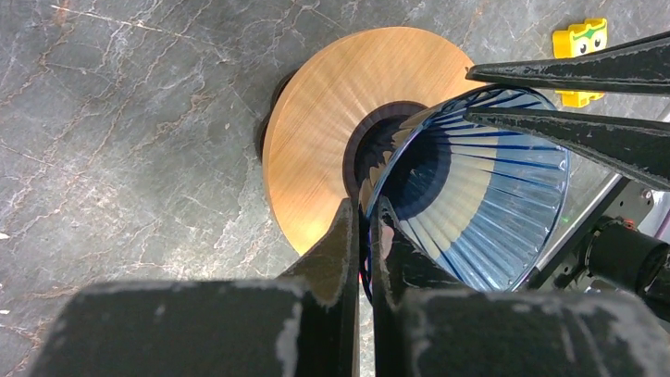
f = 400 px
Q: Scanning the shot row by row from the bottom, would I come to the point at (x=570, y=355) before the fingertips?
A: yes
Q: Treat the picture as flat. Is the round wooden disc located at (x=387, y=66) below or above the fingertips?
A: above
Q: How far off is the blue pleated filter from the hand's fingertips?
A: about 6.5 cm
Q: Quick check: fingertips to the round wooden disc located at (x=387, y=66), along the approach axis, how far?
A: about 5.8 cm
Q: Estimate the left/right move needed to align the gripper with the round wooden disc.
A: right by 0.9 cm
